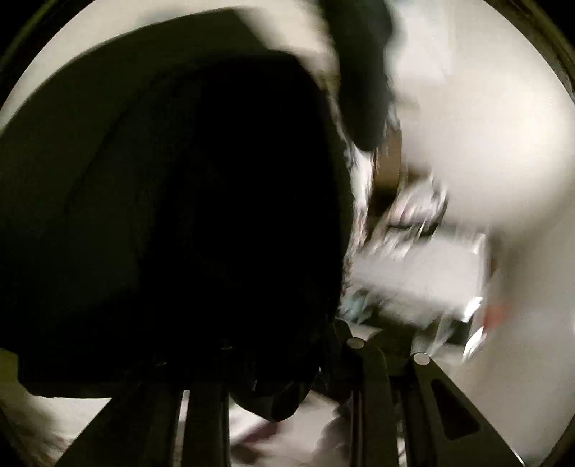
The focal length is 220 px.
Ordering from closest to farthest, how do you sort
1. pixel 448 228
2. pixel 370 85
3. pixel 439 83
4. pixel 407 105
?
pixel 370 85
pixel 439 83
pixel 407 105
pixel 448 228

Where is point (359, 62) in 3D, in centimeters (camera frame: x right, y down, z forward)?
(9.8, -25.0, 21.7)

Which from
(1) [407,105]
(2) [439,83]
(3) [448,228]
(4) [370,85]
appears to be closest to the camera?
(4) [370,85]

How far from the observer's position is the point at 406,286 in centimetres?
227.6

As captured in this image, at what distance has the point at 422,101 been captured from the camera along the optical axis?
3.908 feet

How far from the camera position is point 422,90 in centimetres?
110.6

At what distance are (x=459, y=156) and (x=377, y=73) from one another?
1930 millimetres

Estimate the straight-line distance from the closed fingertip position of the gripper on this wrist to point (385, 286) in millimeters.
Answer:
2563

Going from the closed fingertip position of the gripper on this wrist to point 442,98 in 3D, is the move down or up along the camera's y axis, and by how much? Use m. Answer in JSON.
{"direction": "up", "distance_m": 1.109}

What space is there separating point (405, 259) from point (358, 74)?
8.194 feet

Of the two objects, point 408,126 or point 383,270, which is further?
point 383,270

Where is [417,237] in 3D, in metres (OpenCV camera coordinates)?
(1.113, -0.052, 1.678)

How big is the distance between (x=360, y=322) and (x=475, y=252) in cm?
169.7

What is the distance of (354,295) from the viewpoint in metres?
2.52

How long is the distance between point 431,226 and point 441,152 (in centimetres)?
69.5

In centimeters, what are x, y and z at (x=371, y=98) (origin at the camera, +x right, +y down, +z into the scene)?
(12.5, -22.0, 26.7)

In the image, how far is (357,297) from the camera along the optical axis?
2.50 metres

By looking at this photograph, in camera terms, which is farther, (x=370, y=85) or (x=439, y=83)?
(x=439, y=83)

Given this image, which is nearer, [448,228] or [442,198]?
[442,198]

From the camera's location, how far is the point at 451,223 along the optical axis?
219.7 cm

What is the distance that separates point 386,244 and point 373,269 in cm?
86.6

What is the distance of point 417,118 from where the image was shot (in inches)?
53.48

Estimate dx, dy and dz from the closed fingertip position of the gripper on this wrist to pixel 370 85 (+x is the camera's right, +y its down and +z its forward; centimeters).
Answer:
(12.0, -26.7, 11.7)

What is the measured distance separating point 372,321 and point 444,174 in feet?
5.98

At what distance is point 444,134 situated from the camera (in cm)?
134.7

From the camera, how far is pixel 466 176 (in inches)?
61.96
